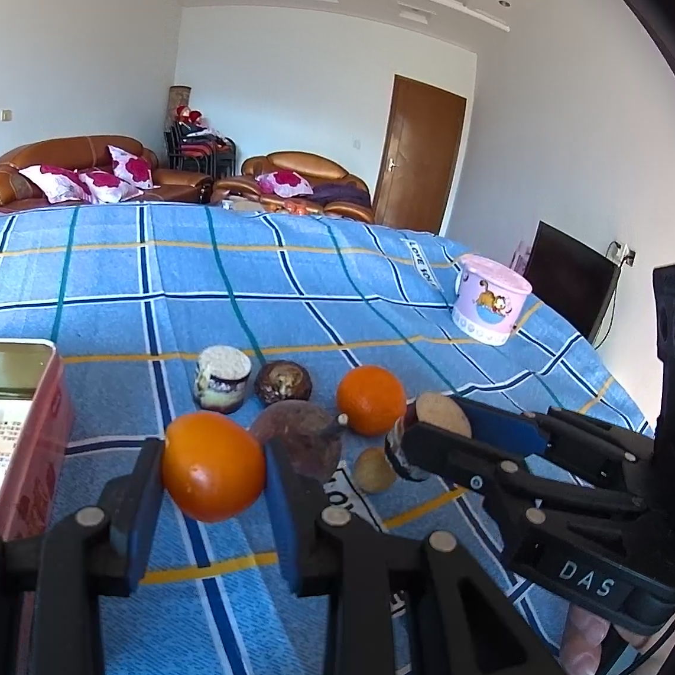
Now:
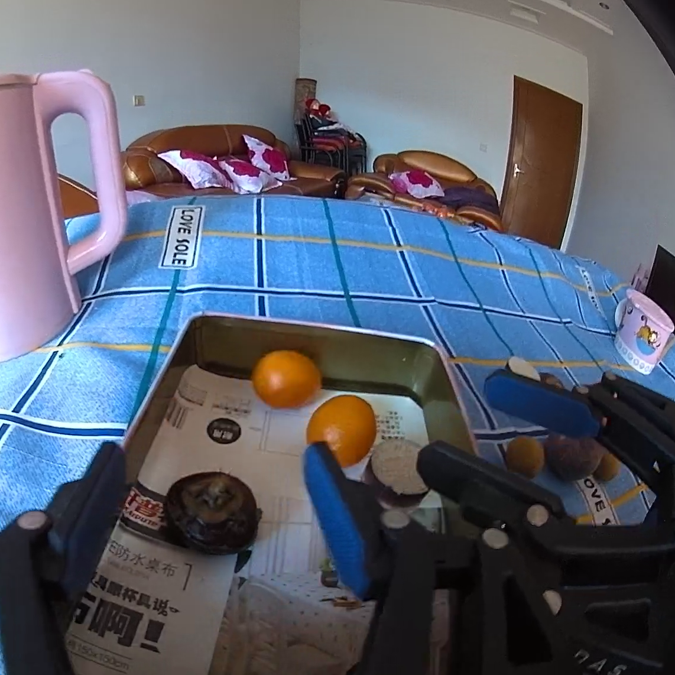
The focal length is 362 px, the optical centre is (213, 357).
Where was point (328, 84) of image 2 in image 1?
[203, 91]
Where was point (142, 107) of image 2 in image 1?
[9, 122]
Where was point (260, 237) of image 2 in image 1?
[0, 254]
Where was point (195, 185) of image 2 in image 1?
[52, 199]
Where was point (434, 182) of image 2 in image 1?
[302, 181]
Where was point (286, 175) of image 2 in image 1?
[149, 183]
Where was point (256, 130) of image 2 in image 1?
[122, 140]
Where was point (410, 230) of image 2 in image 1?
[162, 223]
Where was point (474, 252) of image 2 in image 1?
[243, 237]
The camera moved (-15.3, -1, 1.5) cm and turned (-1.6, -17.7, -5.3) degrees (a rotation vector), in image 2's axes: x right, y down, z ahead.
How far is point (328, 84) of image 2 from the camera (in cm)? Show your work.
Match in image 1: (203, 91)
Lens distortion: too large to triangulate
Estimated depth ~ 325.5 cm
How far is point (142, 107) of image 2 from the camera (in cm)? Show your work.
Match in image 1: (9, 122)
Lens distortion: too large to triangulate
Estimated depth ~ 218.6 cm
